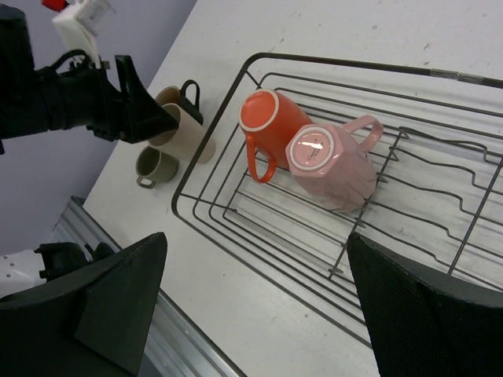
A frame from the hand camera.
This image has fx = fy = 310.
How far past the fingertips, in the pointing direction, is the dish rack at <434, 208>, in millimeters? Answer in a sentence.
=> The dish rack at <434, 208> lies ahead of the gripper tips, along the gripper axis, by 133 mm.
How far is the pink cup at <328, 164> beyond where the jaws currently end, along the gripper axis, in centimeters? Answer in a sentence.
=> Only counting the approach direction, the pink cup at <328, 164> is forward of the fingertip plane by 12.8 cm.
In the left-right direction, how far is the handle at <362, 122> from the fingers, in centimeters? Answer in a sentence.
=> Centering the tool tip on the handle at <362, 122> calls for a sideways translation of 11.4 cm right.
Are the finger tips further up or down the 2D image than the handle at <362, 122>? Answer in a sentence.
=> In the 2D image, the finger tips appear further down.
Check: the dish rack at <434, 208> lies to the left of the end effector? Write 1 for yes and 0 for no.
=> 0
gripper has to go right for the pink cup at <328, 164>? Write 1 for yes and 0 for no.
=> 1
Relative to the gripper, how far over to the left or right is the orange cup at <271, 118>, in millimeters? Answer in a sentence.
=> The horizontal offset in the image from the tool tip to the orange cup at <271, 118> is 17 mm right.
